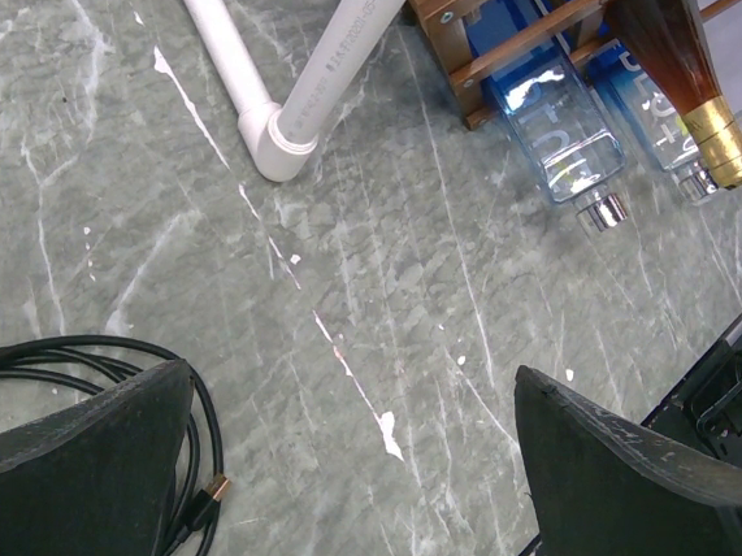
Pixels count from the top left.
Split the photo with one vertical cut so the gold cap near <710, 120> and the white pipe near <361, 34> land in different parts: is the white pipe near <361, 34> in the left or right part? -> Left.
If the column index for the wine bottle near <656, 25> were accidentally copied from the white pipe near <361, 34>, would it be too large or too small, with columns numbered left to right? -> Too small.
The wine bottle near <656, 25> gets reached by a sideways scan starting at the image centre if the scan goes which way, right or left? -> Right.
